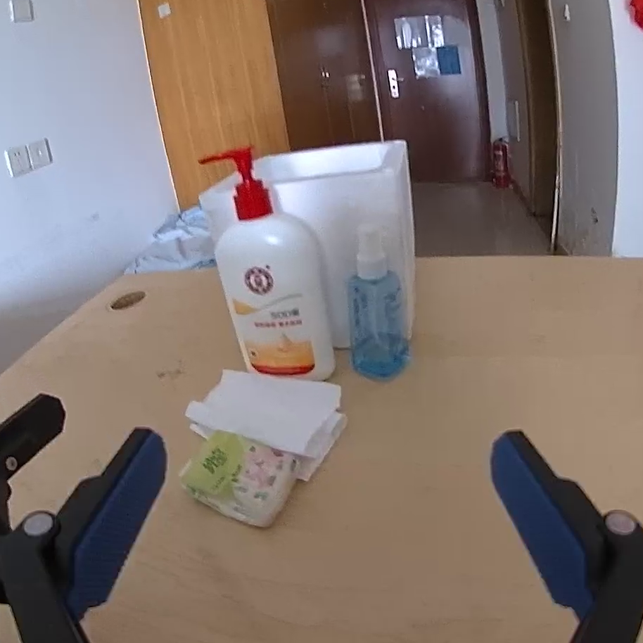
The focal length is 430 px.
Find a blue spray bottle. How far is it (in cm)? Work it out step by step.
Position in the image: (379, 347)
Endpoints: (349, 303), (403, 300)
Apparent size = sqrt((403 - 349)^2 + (303 - 300)^2) = 54 px
Real size: about 4.3 cm
Distance = focal length * real size / apparent size = 430 * 4.3 / 54 = 34.2 cm
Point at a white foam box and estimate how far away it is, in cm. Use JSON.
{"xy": [340, 188], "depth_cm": 32.5}
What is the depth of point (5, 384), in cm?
43.6
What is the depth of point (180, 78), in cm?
156.2
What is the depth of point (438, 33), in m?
3.214
